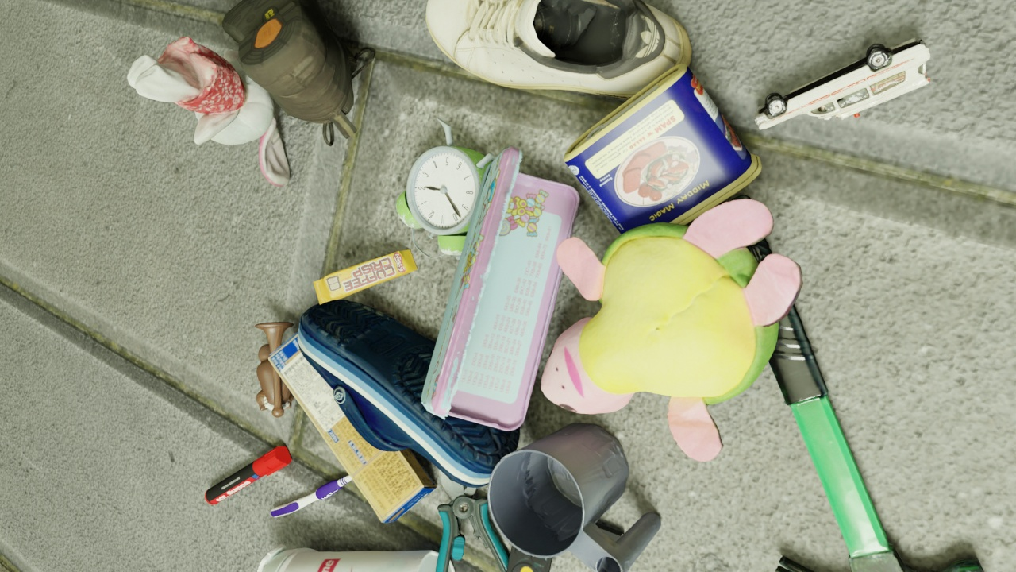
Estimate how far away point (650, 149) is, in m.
0.516
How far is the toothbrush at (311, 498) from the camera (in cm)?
79.2
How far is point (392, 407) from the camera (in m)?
0.632
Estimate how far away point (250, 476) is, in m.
0.840
